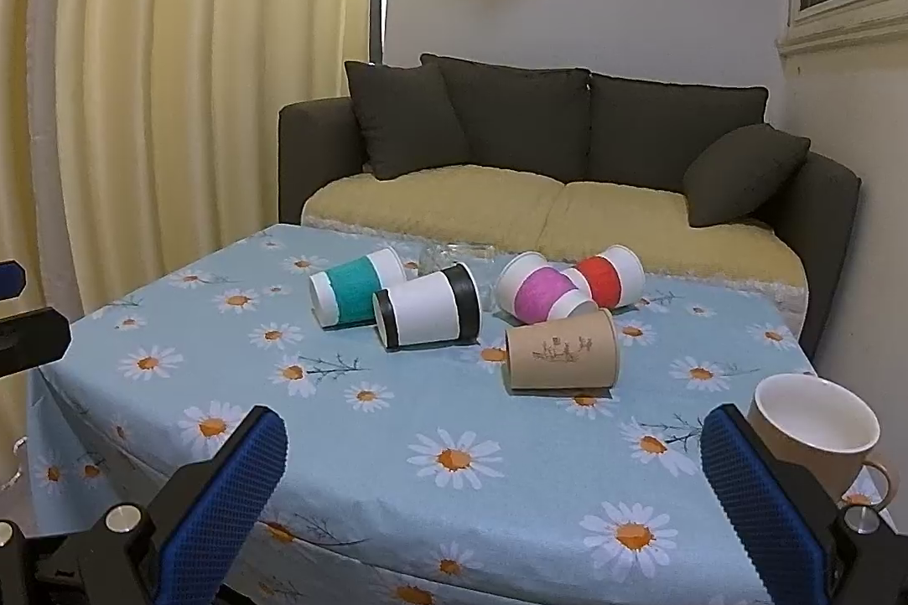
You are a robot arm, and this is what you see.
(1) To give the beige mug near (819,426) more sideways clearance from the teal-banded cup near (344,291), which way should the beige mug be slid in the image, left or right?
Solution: right
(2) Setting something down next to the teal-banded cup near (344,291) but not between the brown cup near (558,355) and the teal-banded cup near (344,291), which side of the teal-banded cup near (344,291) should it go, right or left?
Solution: left
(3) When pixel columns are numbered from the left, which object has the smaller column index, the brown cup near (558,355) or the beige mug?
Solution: the brown cup
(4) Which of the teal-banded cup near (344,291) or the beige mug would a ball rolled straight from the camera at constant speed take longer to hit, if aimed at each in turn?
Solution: the teal-banded cup
